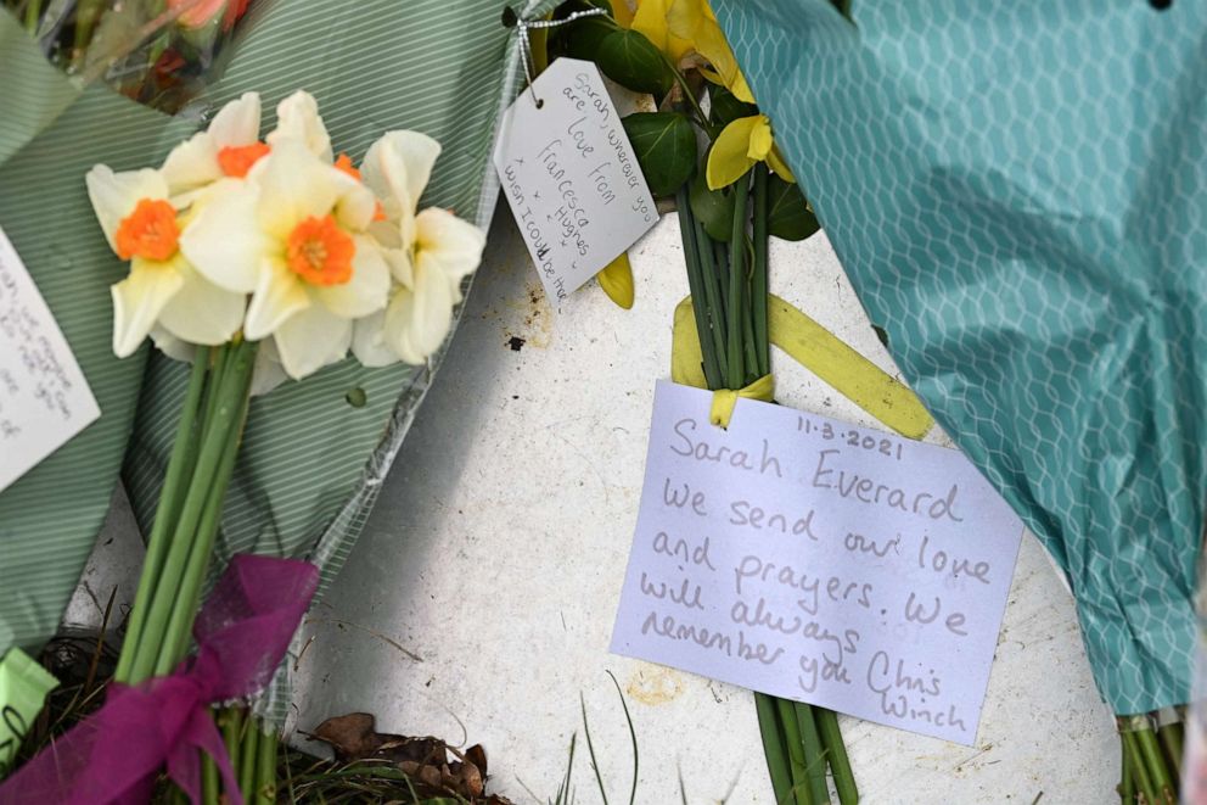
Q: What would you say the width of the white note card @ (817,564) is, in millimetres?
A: About 135 mm.
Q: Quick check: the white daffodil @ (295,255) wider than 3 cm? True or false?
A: true
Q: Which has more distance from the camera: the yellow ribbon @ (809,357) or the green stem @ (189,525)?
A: Looks like the yellow ribbon.
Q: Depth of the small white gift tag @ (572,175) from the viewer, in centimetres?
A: The depth is 60.3 cm.
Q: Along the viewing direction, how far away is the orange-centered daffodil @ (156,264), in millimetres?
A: The orange-centered daffodil @ (156,264) sits about 486 mm away.
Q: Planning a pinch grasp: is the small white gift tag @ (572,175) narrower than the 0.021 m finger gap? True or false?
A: false
